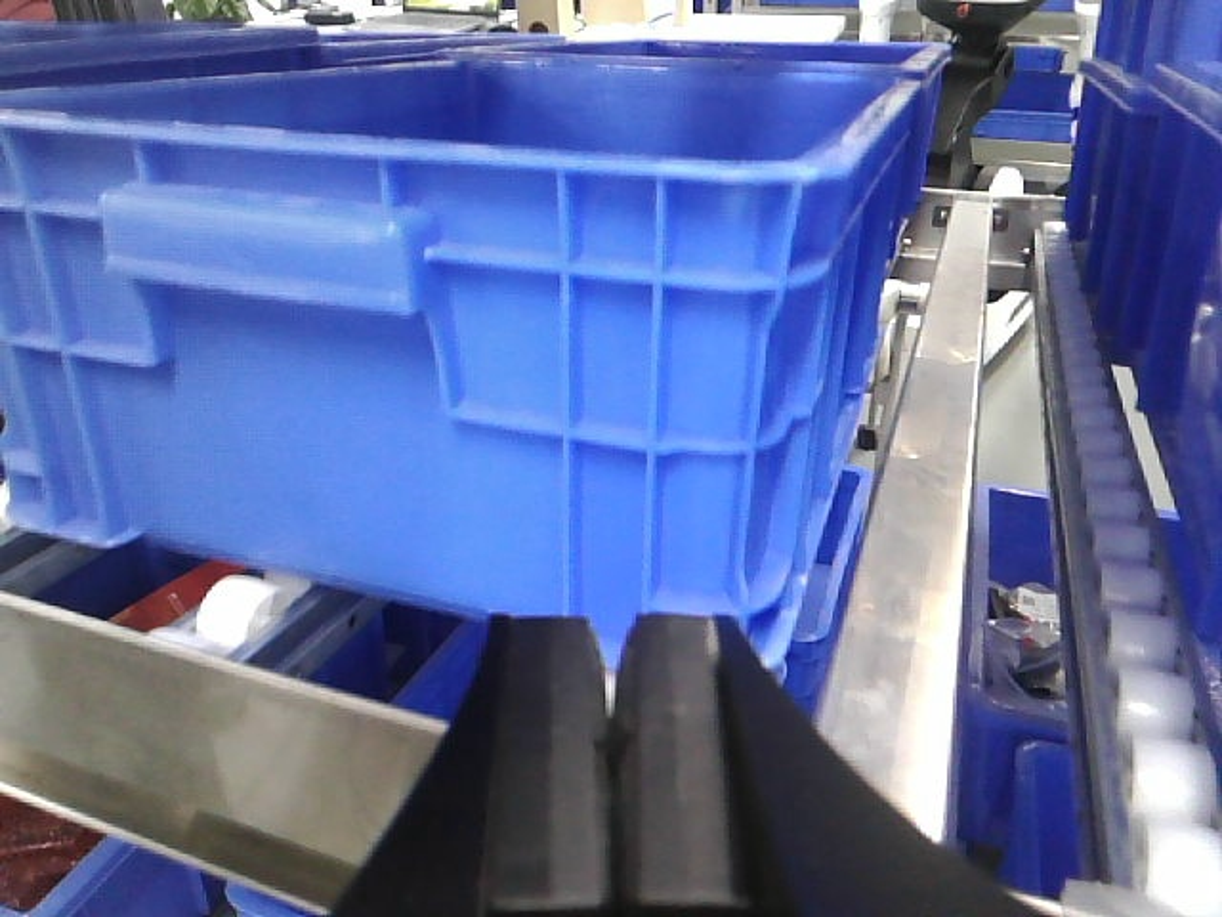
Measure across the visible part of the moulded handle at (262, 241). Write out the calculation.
Actual size ≈ 2.9 cm
Opposite edges: (256, 295), (268, 195)
Size in the image = √((268 - 256)² + (295 - 195)²) = 101 px
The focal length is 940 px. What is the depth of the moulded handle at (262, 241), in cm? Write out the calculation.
Distance = focal length × actual size / size in the image = 940 × 2.9 / 101 = 27.0 cm
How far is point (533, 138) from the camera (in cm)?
66.7
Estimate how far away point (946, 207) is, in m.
0.938
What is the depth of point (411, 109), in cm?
60.3
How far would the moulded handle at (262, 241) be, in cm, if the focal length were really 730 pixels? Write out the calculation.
Distance = focal length × actual size / size in the image = 730 × 2.9 / 101 = 21.0 cm
